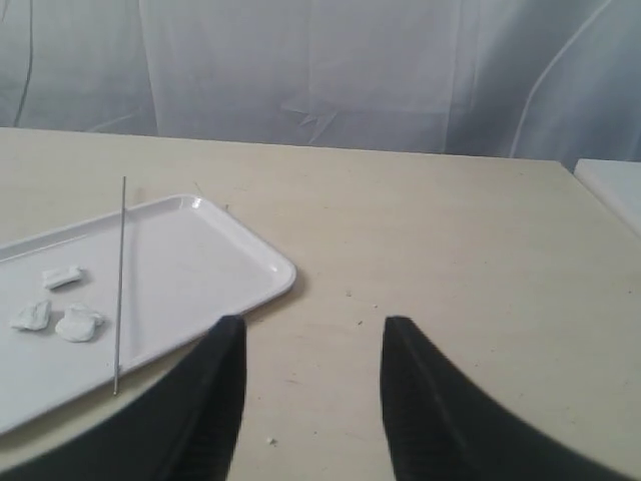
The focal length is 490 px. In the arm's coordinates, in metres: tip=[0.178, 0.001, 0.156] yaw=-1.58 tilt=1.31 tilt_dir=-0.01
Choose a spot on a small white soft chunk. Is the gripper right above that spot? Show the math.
Small white soft chunk: pixel (54, 278)
Spot straight below the gripper: below the picture
Offset right in the picture: about -0.203 m
Offset up in the picture: about 0.221 m
Picture right, in the arm's axes = (cos(yaw), sin(yaw)) = (cos(-1.58), sin(-1.58)) = (-0.009, -1.000)
Picture up, in the arm's axes = (-sin(yaw), cos(yaw)) = (1.000, -0.009)
Move = offset right * picture right + offset up * picture up = -0.203 * (-0.009, -1.000) + 0.221 * (1.000, -0.009) = (0.223, 0.201) m
Goal = tip + move = (0.178, 0.001) + (0.223, 0.201) = (0.401, 0.202) m
Length of the move = sqrt(0.223^2 + 0.201^2) = 0.300 m
Lined up (within 0.02 m)? 0.300 >= 0.02, so no
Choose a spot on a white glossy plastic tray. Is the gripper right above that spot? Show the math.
White glossy plastic tray: pixel (196, 268)
Spot straight below the gripper: below the picture
Offset right in the picture: about -0.096 m
Offset up in the picture: about 0.249 m
Picture right, in the arm's axes = (cos(yaw), sin(yaw)) = (cos(-1.58), sin(-1.58)) = (-0.009, -1.000)
Picture up, in the arm's axes = (-sin(yaw), cos(yaw)) = (1.000, -0.009)
Move = offset right * picture right + offset up * picture up = -0.096 * (-0.009, -1.000) + 0.249 * (1.000, -0.009) = (0.250, 0.094) m
Goal = tip + move = (0.178, 0.001) + (0.250, 0.094) = (0.428, 0.095) m
Length of the move = sqrt(0.250^2 + 0.094^2) = 0.267 m
Lined up (within 0.02 m)? 0.267 >= 0.02, so no
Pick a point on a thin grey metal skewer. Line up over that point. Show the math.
Thin grey metal skewer: pixel (118, 313)
Spot straight below the gripper: below the picture
Offset right in the picture: about -0.142 m
Offset up in the picture: about 0.188 m
Picture right, in the arm's axes = (cos(yaw), sin(yaw)) = (cos(-1.58), sin(-1.58)) = (-0.009, -1.000)
Picture up, in the arm's axes = (-sin(yaw), cos(yaw)) = (1.000, -0.009)
Move = offset right * picture right + offset up * picture up = -0.142 * (-0.009, -1.000) + 0.188 * (1.000, -0.009) = (0.189, 0.140) m
Goal = tip + move = (0.178, 0.001) + (0.189, 0.140) = (0.367, 0.141) m
Length of the move = sqrt(0.189^2 + 0.140^2) = 0.235 m
Lined up already (within 0.02 m)? 0.235 >= 0.02, so no
